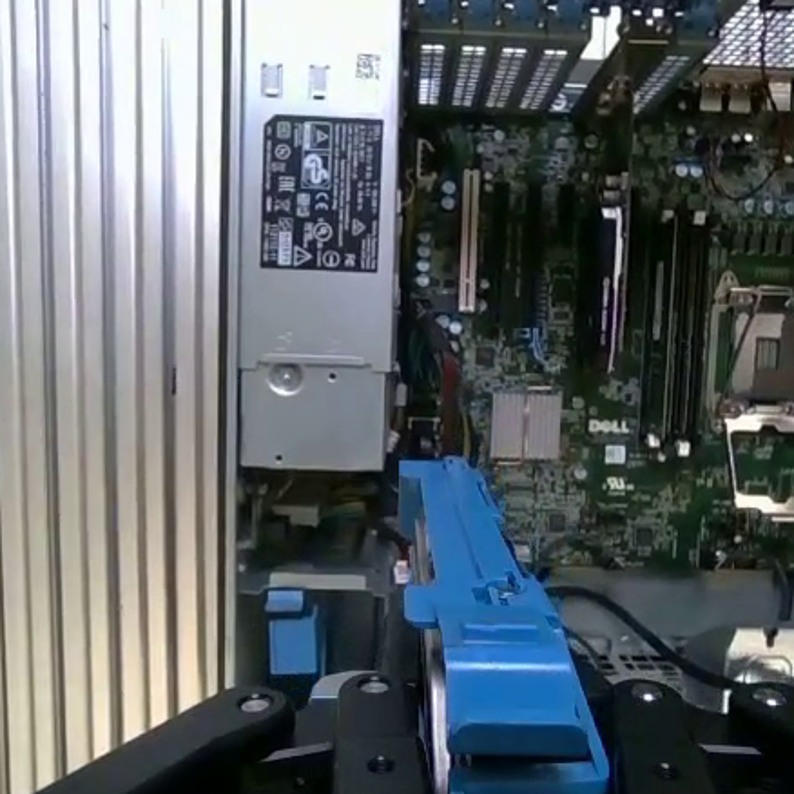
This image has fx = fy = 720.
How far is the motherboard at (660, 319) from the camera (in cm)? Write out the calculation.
True size ≈ 28.9 cm
Edges: (660, 116), (660, 566)
Apparent size = 566 - 116 = 450 px
Depth = focal length × true size / apparent size = 720 × 28.9 / 450 = 46.2 cm
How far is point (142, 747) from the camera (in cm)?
10.2
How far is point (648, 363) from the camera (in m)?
0.461
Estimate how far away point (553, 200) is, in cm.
45.3
